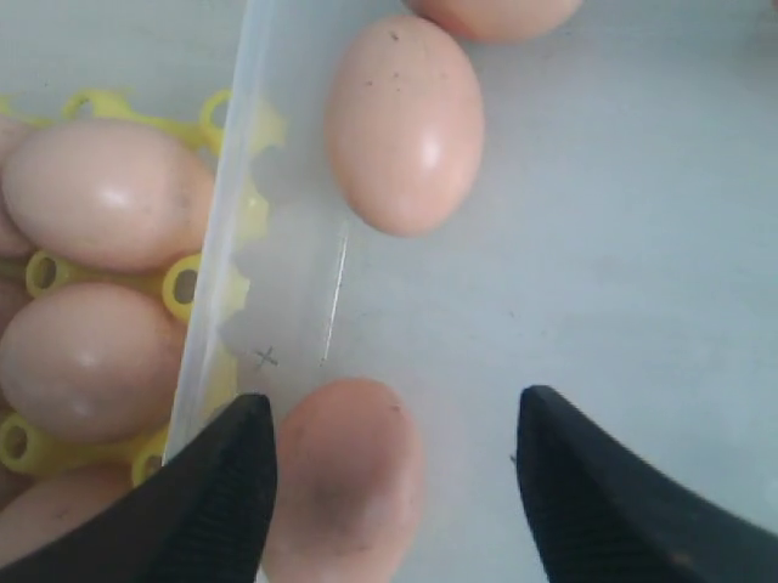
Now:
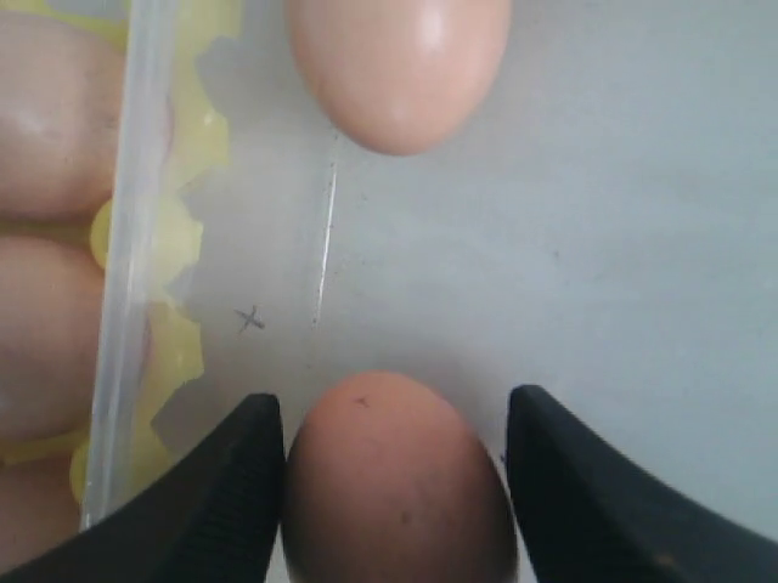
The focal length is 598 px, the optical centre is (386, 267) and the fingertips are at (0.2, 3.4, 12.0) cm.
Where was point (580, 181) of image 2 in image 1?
[534, 264]
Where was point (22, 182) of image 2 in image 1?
[118, 243]
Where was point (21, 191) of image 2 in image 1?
[118, 250]
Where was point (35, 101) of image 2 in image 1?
[137, 185]
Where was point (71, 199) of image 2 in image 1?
[151, 259]
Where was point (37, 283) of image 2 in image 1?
[127, 320]
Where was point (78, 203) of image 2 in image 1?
[156, 262]
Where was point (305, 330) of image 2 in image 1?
[314, 368]
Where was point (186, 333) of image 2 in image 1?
[227, 364]
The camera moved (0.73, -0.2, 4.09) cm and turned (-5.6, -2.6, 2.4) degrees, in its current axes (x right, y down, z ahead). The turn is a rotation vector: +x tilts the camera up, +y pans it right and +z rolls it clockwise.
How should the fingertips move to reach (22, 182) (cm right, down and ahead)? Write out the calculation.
In image 1: (118, 243)
Lens distortion: small
With the camera's turn undone = (118, 243) rotated by (5.6, 2.6, -2.4) degrees = (146, 196)
Parallax in x = 146 − 22 = 124 px
Pixels from centre = 146 − 386 = -240 px
Depth = (focal length × move right − pixels from centre × move ahead) / parallax = (598 × 0.73 − (-240) × 4.09) / 124 = (436.54 − (-981.6)) / 124 = 1418.14 / 124 = 11.4 cm
Right of the camera = (x − centre x) × depth / focal length = (22 − 386) × 11.4 / 598 = -6.9 cm
Down from the camera = (y − centre y) × depth / focal length = (182 − 267) × 11.4 / 598 = -1.6 cm
From the fingertips = (right, down, depth) − fingertips = (-6.9, -1.6, 11.4) − (0.2, 3.4, 12.0) = (-7.1, -5.0, -0.6) cm
Would closing now pinch that exact spot? no
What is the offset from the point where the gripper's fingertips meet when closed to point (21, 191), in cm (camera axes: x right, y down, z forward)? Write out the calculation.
In image 1: (118, 250)
Lens distortion: small
With the camera's turn undone = (118, 250) rotated by (5.6, 2.6, -2.4) degrees = (147, 203)
Parallax in x = 147 − 21 = 126 px
Pixels from centre = 147 − 386 = -239 px
Depth = (focal length × move right − pixels from centre × move ahead) / parallax = (598 × 0.73 − (-239) × 4.09) / 126 = (436.54 − (-977.51)) / 126 = 1414.05 / 126 = 11.2 cm
Right of the camera = (x − centre x) × depth / focal length = (21 − 386) × 11.2 / 598 = -6.8 cm
Down from the camera = (y − centre y) × depth / focal length = (191 − 267) × 11.2 / 598 = -1.4 cm
From the fingertips = (right, down, depth) − fingertips = (-6.8, -1.4, 11.2) − (0.2, 3.4, 12.0) = (-7.0, -4.8, -0.8) cm
Would closing now pinch that exact spot? no
